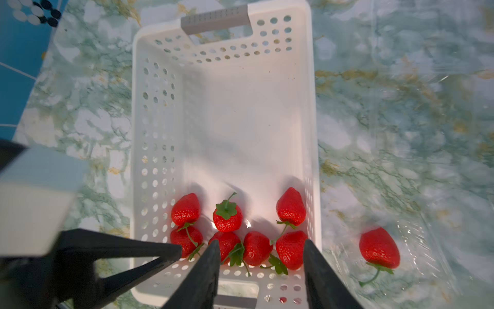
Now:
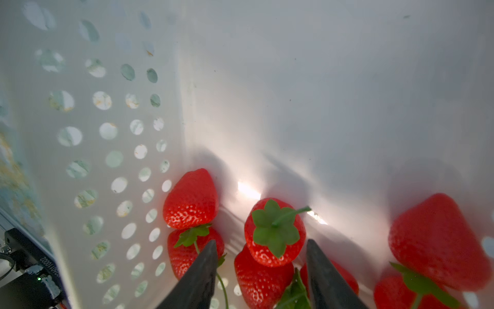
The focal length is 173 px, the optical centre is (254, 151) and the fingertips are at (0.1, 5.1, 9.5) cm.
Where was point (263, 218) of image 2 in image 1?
[221, 206]
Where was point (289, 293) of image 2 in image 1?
[236, 247]
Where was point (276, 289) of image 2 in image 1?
[228, 246]
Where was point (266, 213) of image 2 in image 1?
[222, 206]
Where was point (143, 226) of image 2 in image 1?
[161, 220]
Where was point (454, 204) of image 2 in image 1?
[295, 190]
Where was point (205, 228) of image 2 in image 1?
[193, 224]
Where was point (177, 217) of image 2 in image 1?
[179, 216]
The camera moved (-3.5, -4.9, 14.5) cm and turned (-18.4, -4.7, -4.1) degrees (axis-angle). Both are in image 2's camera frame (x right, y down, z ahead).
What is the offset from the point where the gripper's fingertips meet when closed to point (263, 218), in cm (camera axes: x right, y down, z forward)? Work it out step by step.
In image 1: (221, 206)
Lens distortion: small
Corrected for the turn = (221, 206) rotated by (18.4, 4.7, 4.1) degrees = (235, 147)
Disparity in y = 147 - 218 = -71 px
Pixels from centre = 147 - 151 = -4 px
Depth = (focal length · move down - pixels from centre · move ahead) / disparity = (173 · (-4.9) - (-4) · 14.5) / (-71) = (-847.7 - (-58)) / (-71) = -789.7 / (-71) = 11.1 cm
Right of the camera ≈ 0.6 cm
Down from the camera ≈ 4.0 cm
From the fingertips = (right, down, depth) - fingertips = (0.6, 4.0, 11.1) - (0.1, 5.1, 9.5) = (0.5, -1.1, 1.6) cm
Between the fingers? no
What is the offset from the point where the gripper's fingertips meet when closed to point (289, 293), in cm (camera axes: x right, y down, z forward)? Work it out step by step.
In image 1: (236, 247)
Lens distortion: small
Corrected for the turn = (236, 247) rotated by (18.4, 4.7, 4.1) degrees = (247, 182)
Disparity in y = 182 - 293 = -111 px
Pixels from centre = 182 - 151 = 31 px
Depth = (focal length · move down - pixels from centre · move ahead) / disparity = (173 · (-4.9) - 31 · 14.5) / (-111) = (-847.7 - 449.5) / (-111) = -1297.2 / (-111) = 11.7 cm
Right of the camera ≈ 2.4 cm
Down from the camera ≈ 9.0 cm
From the fingertips = (right, down, depth) - fingertips = (2.4, 9.0, 11.7) - (0.1, 5.1, 9.5) = (2.3, 3.9, 2.2) cm
Between the fingers? no
